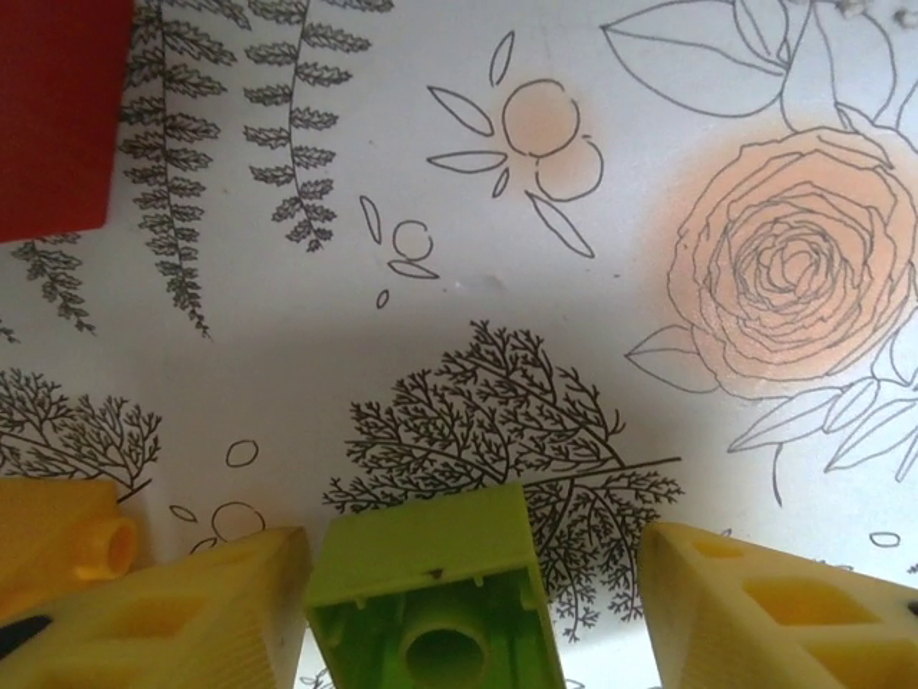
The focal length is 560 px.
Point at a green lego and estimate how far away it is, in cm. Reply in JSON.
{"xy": [419, 553], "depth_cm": 8.0}
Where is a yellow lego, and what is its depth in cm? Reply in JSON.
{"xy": [58, 538], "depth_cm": 8.3}
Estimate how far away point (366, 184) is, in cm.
7.9
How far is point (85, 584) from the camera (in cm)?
8.7
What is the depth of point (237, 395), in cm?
8.9
